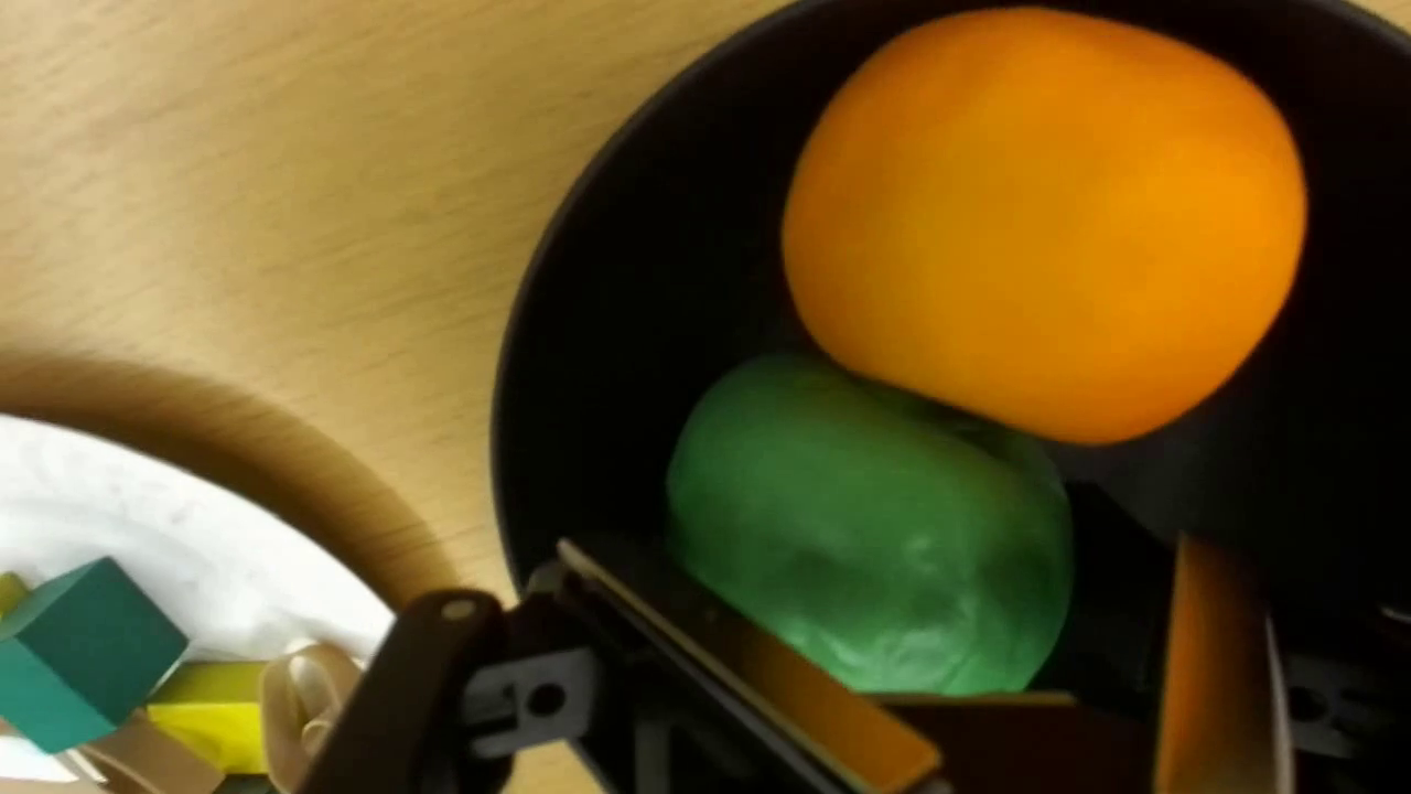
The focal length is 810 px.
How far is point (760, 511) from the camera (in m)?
0.132
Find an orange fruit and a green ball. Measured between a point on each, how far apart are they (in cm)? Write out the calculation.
Orange fruit: at (1045, 213), depth ≈ 11.5 cm
Green ball: at (874, 530), depth ≈ 12.6 cm
Gap in the image plane ≈ 5.2 cm
Depth gap = 12.6 − 11.5 = 1.1 cm
Straight-line distance = √(gap in the image plane² + depth gap²) = √(5.2² + 1.1²) = 5.3 cm
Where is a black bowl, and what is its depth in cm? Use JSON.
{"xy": [654, 299], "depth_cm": 16.5}
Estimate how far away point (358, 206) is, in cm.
18.1
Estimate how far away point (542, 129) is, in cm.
17.3
